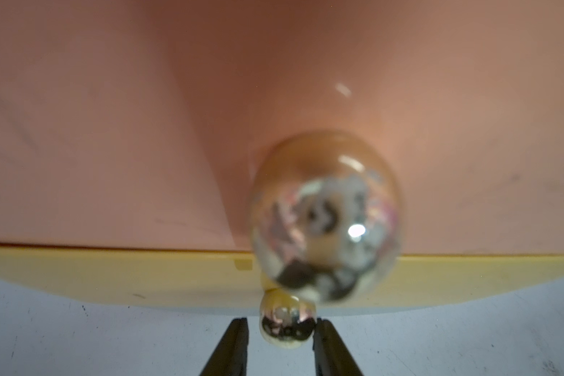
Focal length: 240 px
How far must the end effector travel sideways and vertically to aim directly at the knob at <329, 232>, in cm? right: 1.1 cm, up: 5.8 cm
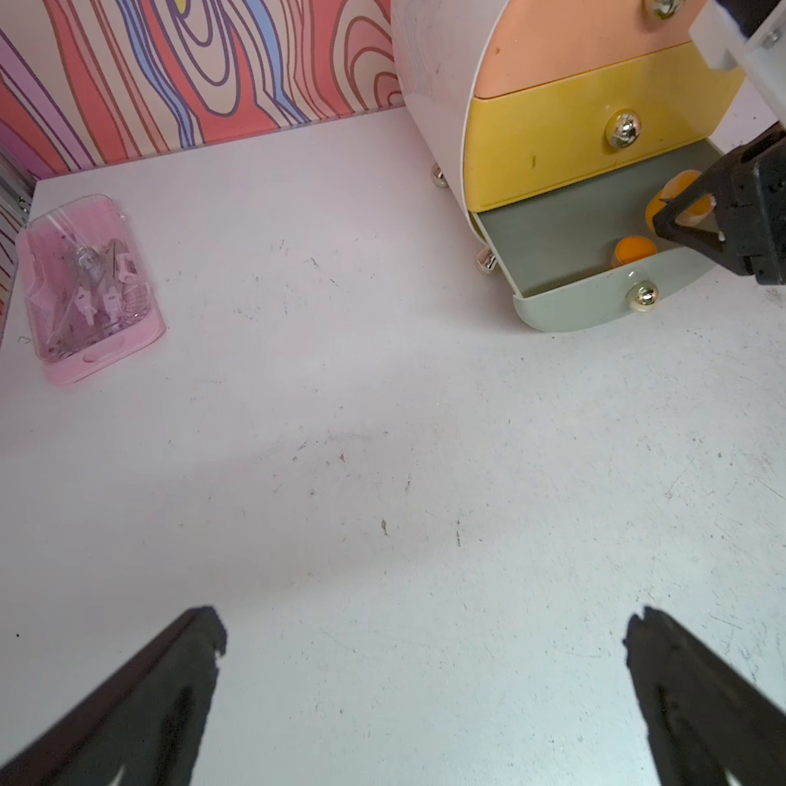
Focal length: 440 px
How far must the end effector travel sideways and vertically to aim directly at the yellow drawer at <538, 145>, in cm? right: 8.0 cm, up: 8.9 cm
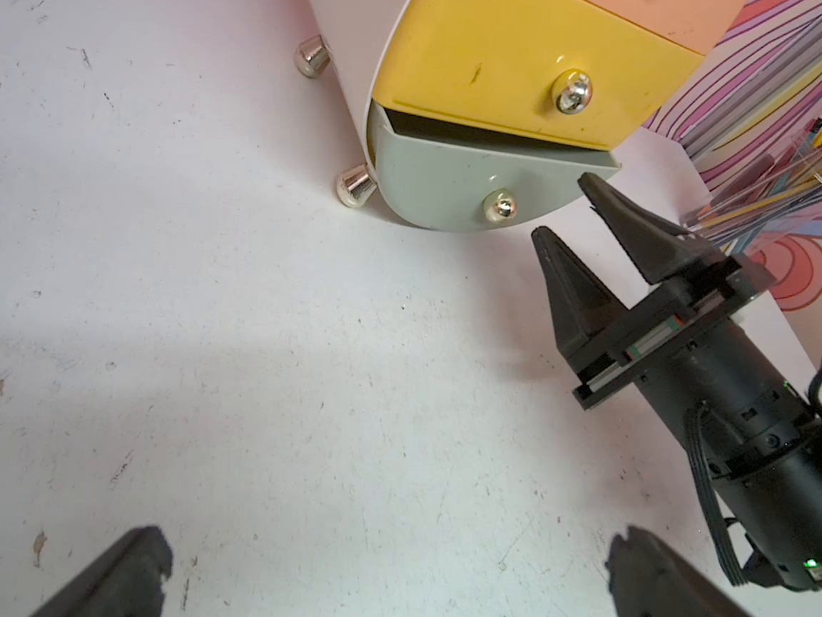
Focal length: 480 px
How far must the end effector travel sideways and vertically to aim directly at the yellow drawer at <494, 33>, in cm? right: 5.0 cm, up: 8.5 cm
